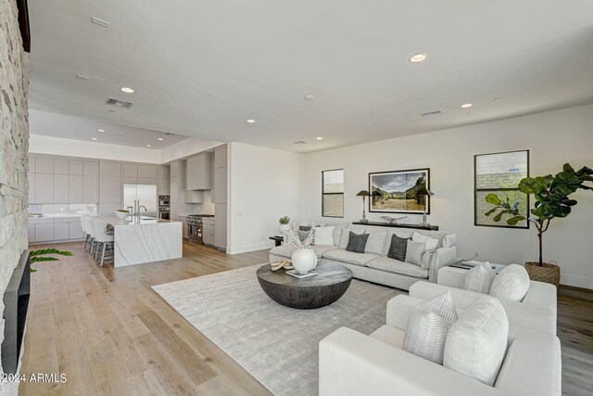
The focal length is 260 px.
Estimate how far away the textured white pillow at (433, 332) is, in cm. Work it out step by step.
Opposite edges: (449, 291), (427, 360)
Real span ≈ 39.4 cm
Span in the image = √((449 - 427)² + (360 - 291)²) = 72 px
Distance = focal length × real span / span in the image = 260 × 39.4 / 72 = 142.3 cm
